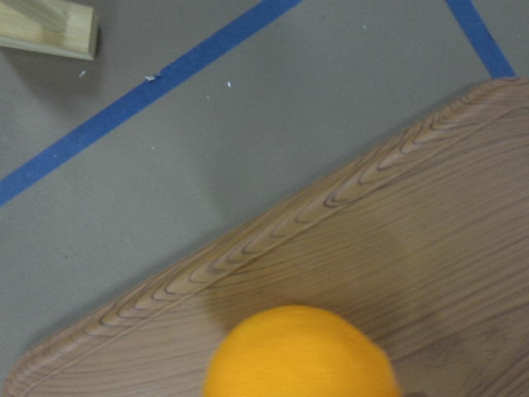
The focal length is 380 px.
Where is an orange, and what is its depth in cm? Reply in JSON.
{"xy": [299, 351], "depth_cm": 13.5}
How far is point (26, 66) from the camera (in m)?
0.175
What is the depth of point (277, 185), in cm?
18.2
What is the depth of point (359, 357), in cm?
14.0
